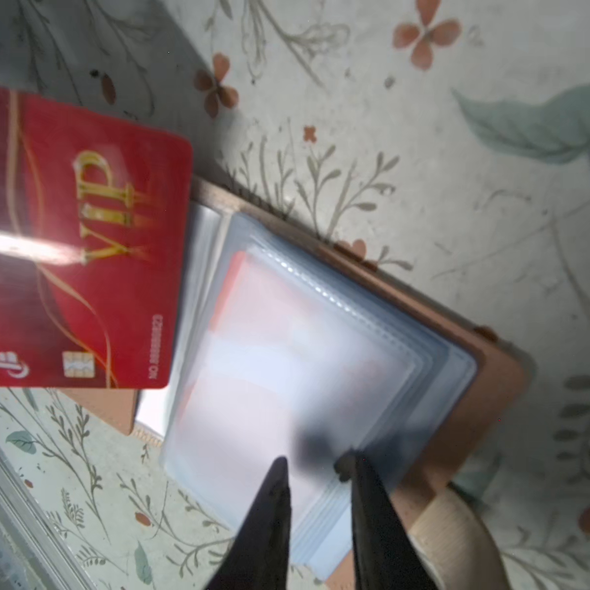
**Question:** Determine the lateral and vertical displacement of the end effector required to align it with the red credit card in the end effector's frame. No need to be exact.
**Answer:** Move 7 centimeters left and 7 centimeters up to align with the red credit card.

